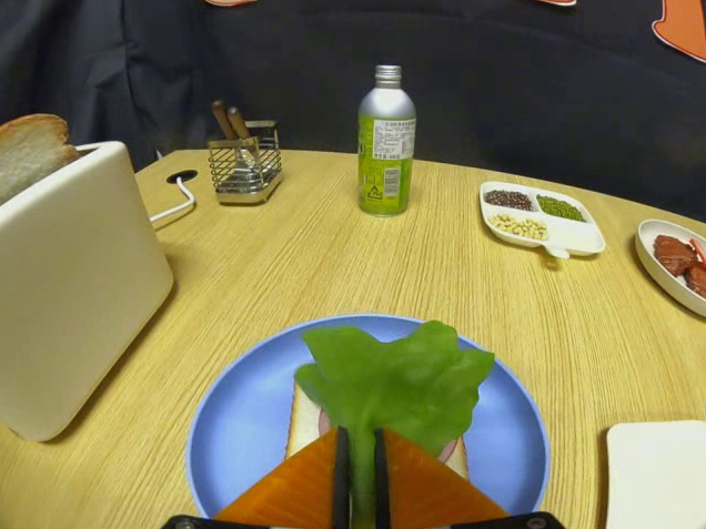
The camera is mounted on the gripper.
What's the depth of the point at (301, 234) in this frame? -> 41.1 centimetres.
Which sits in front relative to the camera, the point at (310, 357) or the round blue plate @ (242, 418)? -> The round blue plate @ (242, 418).
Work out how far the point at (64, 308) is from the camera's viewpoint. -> 18.3 centimetres.
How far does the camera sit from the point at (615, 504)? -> 12.8 centimetres.
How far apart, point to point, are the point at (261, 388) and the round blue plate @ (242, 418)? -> 2.6 centimetres.
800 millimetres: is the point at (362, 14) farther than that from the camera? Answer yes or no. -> No.
